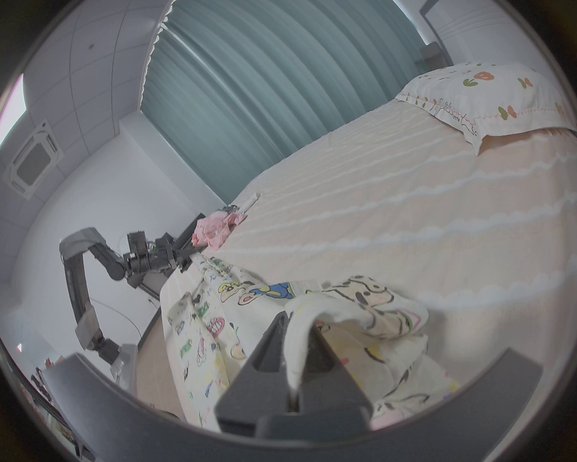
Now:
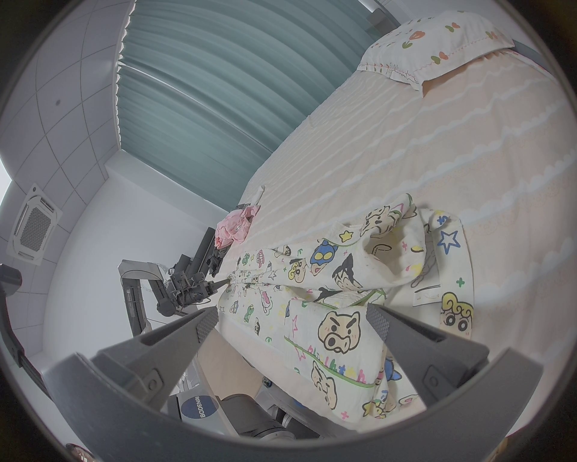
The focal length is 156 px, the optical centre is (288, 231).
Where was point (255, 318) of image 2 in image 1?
[187, 360]
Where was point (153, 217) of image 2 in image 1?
[149, 186]
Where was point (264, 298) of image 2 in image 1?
[200, 345]
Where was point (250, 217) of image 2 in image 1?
[232, 225]
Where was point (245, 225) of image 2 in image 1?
[224, 233]
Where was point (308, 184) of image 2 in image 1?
[298, 217]
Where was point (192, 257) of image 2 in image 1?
[175, 238]
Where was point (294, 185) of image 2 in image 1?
[284, 210]
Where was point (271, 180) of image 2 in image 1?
[268, 190]
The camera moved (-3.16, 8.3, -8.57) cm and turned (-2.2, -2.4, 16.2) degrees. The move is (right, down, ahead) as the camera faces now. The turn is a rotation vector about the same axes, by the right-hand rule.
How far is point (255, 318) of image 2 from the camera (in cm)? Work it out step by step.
Match in image 1: (187, 360)
Lens distortion: too large to triangulate
Estimated depth ≈ 30.0 cm
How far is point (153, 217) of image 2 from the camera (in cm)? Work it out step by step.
Match in image 1: (149, 186)
Lens distortion: too large to triangulate
Estimated depth ≈ 206.3 cm
